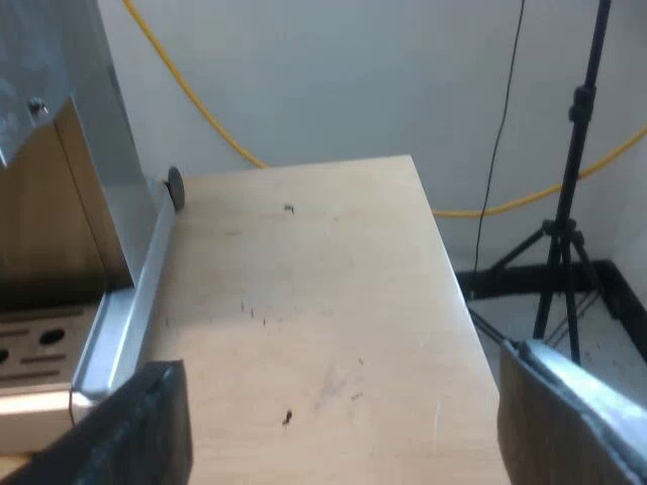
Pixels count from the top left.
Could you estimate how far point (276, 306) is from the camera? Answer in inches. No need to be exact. 23
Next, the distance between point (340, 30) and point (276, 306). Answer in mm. 742
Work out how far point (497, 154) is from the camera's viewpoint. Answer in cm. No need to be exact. 135
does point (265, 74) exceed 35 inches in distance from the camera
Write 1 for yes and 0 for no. 1
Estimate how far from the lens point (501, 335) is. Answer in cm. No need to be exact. 157
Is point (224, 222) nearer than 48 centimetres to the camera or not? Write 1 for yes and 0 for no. 0
